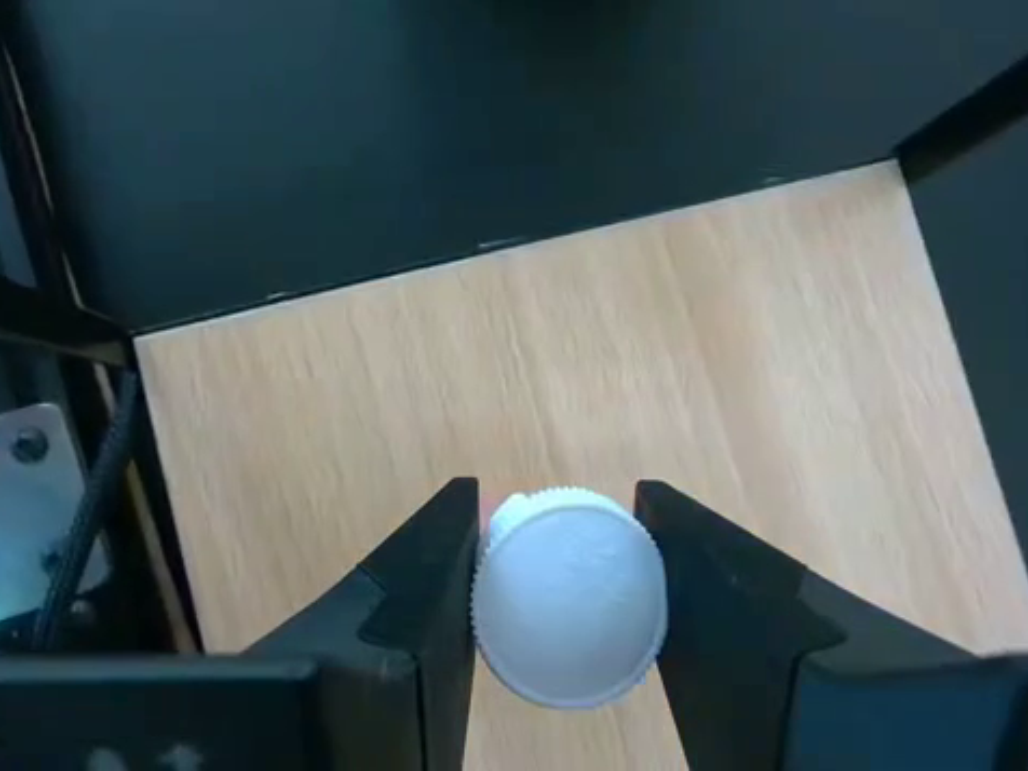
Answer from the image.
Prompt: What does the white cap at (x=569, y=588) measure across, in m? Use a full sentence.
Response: Edge to edge, the white cap at (x=569, y=588) spans 0.024m.

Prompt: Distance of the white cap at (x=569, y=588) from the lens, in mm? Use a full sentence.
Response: The z-distance from the camera to the white cap at (x=569, y=588) is 86mm.

